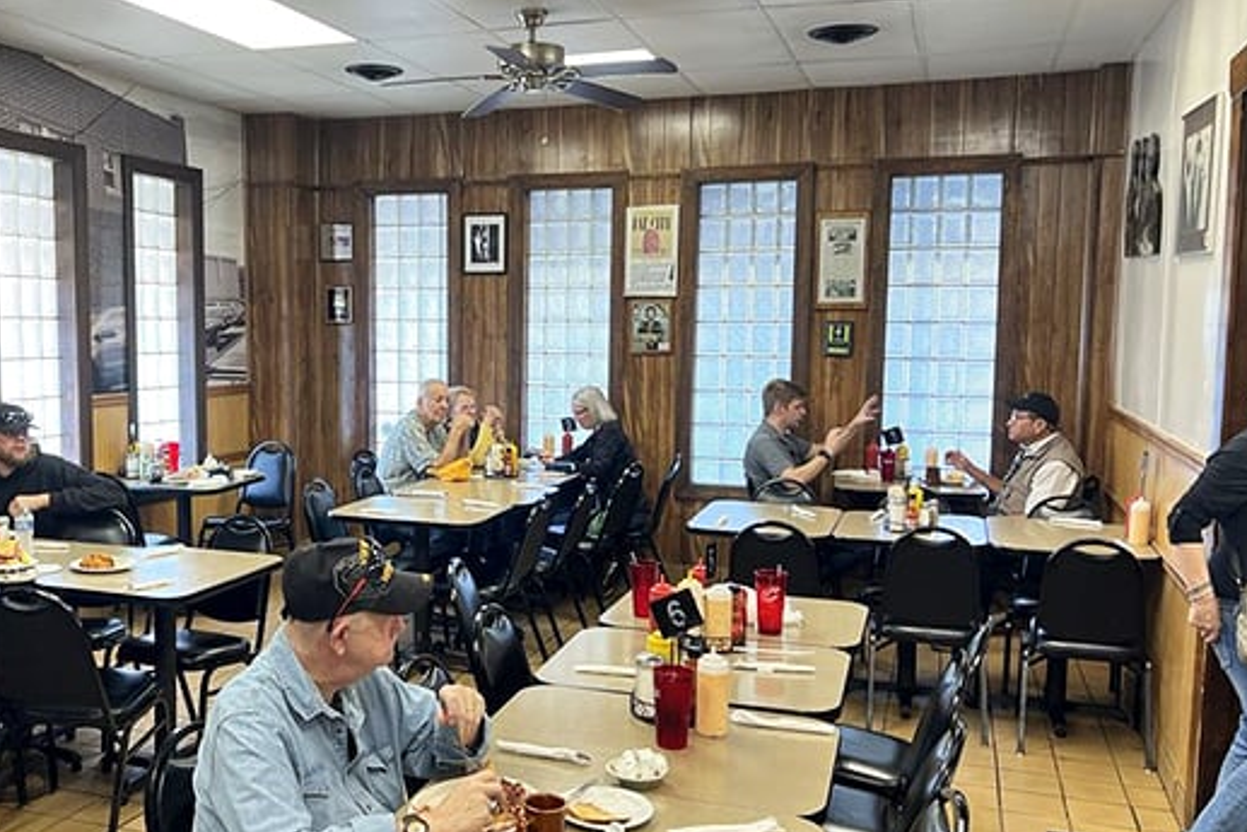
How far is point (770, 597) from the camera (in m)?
3.252
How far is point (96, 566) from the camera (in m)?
4.152
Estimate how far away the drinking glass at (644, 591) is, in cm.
334.4
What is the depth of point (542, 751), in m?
2.324
